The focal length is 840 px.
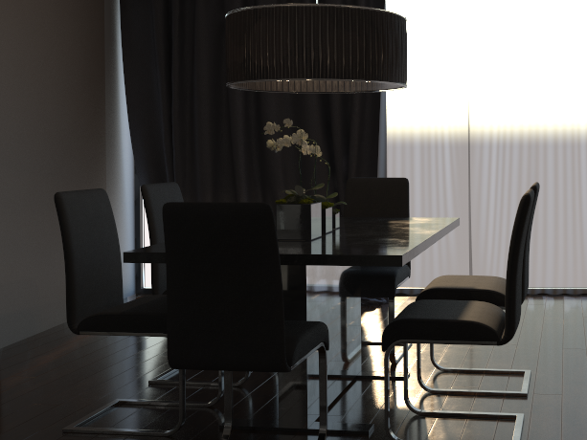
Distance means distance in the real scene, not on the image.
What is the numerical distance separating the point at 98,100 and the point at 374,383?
10.7 feet

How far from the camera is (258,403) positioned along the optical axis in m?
3.93

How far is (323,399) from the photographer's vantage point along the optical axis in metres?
3.31

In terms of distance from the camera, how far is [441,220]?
4.30 metres

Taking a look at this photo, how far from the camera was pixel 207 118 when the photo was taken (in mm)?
6460

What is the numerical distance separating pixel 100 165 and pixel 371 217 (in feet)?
8.43

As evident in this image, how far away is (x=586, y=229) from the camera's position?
6.15m

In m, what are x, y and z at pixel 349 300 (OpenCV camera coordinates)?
(0.27, 0.39, 4.08)

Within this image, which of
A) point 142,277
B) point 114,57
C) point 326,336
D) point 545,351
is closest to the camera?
point 326,336

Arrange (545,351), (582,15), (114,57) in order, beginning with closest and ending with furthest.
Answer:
(545,351), (582,15), (114,57)

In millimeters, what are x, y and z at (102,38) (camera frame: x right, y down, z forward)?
(-1357, -1321, 6385)

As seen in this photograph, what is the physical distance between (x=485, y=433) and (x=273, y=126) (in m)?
1.51

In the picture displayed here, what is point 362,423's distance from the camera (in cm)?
356

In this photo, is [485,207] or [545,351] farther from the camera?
[485,207]

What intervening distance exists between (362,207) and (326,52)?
5.37 ft

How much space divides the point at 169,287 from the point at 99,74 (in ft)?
12.4

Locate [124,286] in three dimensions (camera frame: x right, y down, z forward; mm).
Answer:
(-1260, 495, 6828)

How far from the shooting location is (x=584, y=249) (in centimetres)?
619

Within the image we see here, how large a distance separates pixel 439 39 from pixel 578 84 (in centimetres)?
112

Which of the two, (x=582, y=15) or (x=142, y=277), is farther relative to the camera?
(x=142, y=277)

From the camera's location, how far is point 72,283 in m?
3.64

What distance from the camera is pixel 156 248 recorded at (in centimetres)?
337

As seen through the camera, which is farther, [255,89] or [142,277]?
[142,277]
